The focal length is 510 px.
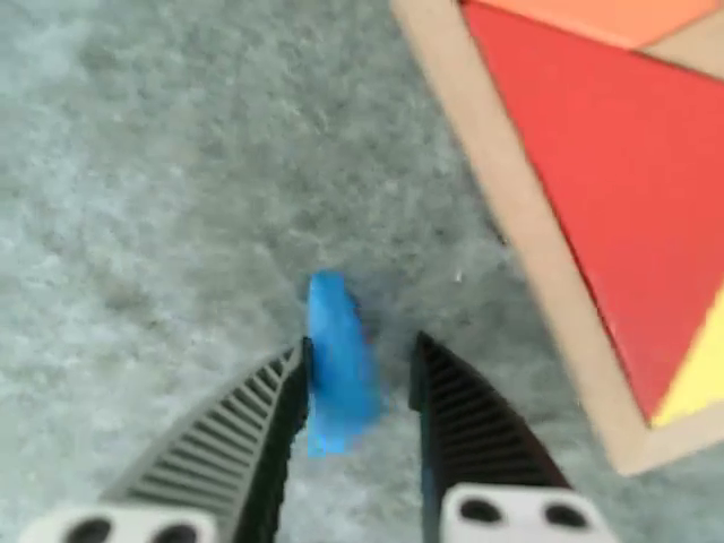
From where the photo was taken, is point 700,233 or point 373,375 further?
point 373,375

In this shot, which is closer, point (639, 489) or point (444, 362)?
point (444, 362)

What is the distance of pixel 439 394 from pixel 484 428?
0.01m

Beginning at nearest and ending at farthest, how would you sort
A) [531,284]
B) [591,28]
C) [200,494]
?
[200,494], [591,28], [531,284]

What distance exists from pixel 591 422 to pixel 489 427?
0.167ft

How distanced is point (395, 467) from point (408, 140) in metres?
0.09

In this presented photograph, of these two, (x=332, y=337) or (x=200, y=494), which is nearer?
(x=200, y=494)

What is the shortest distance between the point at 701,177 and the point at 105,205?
5.14 inches

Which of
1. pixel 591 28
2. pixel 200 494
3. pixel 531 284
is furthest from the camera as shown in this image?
pixel 531 284

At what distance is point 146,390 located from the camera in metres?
0.13

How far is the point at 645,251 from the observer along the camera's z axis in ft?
0.35

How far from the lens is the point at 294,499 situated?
0.14 meters

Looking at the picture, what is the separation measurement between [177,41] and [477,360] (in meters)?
0.10

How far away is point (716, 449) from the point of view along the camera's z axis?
13.1 centimetres

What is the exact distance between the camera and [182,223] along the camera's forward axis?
0.12 m

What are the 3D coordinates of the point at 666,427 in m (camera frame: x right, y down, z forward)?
(0.073, 0.037, 0.121)

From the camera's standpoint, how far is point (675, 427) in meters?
0.12

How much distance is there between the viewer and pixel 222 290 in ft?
0.41

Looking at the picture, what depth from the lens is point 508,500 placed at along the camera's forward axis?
75mm

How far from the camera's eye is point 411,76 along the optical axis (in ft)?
0.36

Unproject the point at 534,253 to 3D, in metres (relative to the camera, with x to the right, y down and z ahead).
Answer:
(0.038, -0.004, 0.111)

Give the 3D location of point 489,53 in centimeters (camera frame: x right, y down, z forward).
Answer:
(2.5, -4.2, 9.9)

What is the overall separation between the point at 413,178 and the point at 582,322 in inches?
1.97
